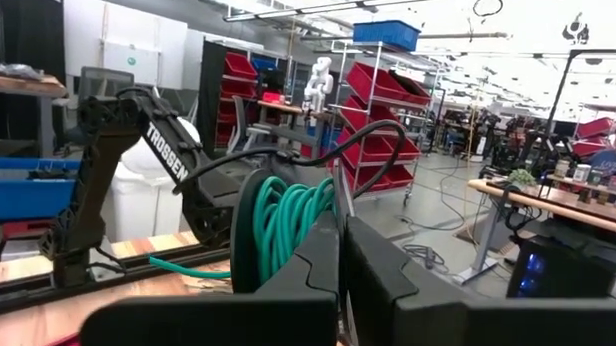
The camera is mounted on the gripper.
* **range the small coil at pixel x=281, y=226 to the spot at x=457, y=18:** 5.3 meters.
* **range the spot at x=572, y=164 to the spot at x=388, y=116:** 1.6 meters.
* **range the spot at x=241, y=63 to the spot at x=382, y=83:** 2.2 meters.
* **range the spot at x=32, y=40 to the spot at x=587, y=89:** 6.6 meters.
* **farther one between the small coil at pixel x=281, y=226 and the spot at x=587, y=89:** The spot at x=587, y=89.
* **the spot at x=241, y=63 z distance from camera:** 4.5 meters.
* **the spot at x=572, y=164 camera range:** 2.1 meters.
